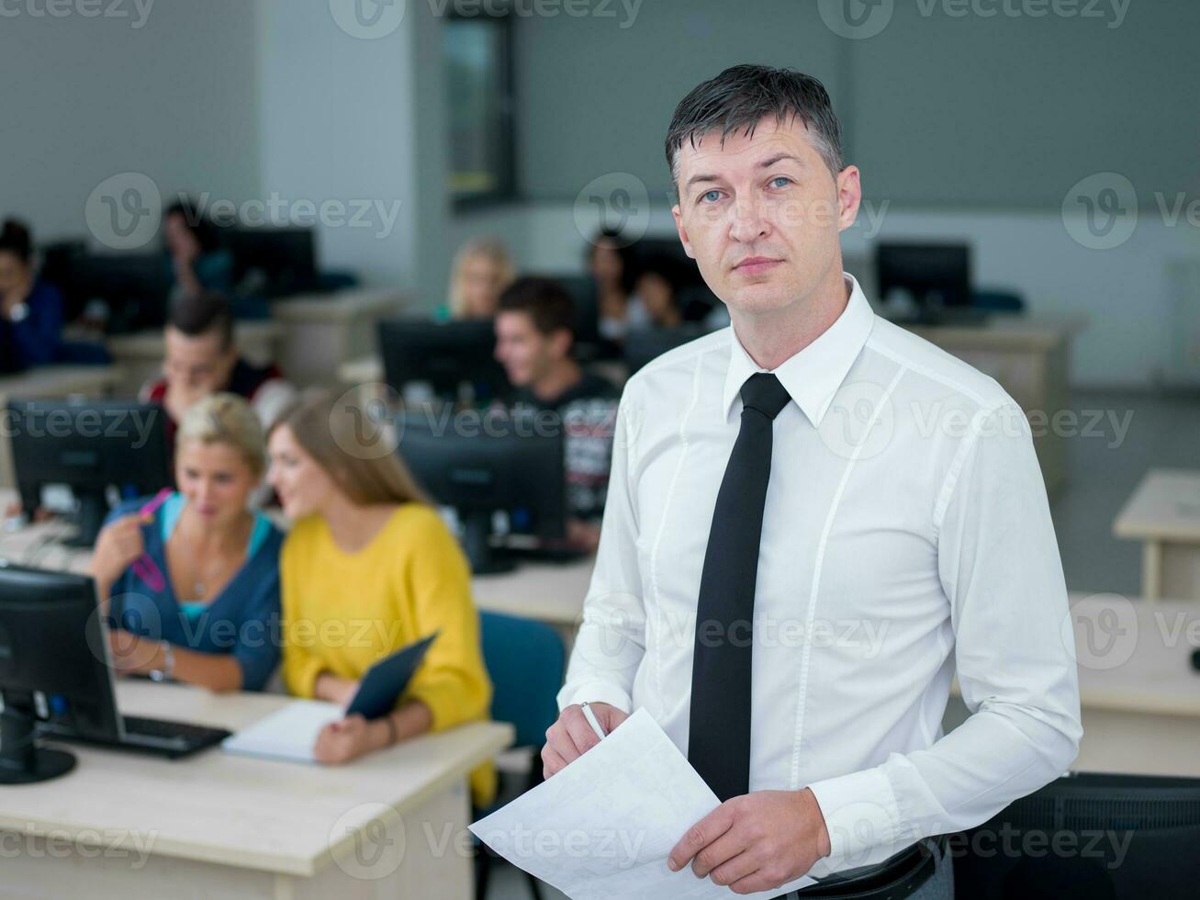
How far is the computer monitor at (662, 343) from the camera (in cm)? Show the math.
Endpoints: (628, 375), (707, 331)
Physical size ~ 31.1 cm
Size in pixels = sqrt((707 - 628)**2 + (375 - 331)**2) = 90 px
Focal length ~ 1410 px
Depth = focal length * physical size / size in pixels = 1410 * 31.1 / 90 = 487.2 cm
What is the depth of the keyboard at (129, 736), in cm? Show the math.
Endpoints: (41, 722), (218, 746)
Physical size ~ 32.4 cm
Size in pixels = sqrt((218 - 41)**2 + (746 - 722)**2) = 179 px
Depth = focal length * physical size / size in pixels = 1410 * 32.4 / 179 = 255.2 cm
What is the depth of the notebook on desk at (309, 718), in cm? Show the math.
Endpoints: (224, 751), (436, 639)
Physical size ~ 42.9 cm
Size in pixels = sqrt((436 - 224)**2 + (751 - 639)**2) = 240 px
Depth = focal length * physical size / size in pixels = 1410 * 42.9 / 240 = 252.0 cm
